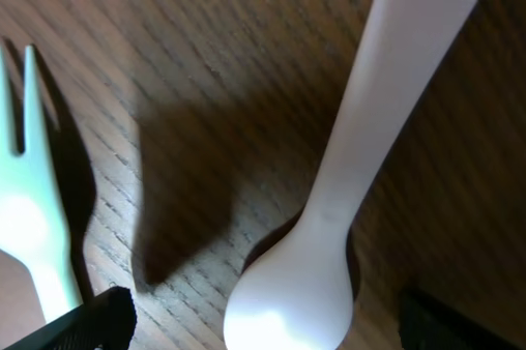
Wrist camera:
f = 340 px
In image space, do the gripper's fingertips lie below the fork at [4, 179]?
yes
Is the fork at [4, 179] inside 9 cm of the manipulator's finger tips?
yes
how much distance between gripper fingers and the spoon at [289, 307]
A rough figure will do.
1 cm
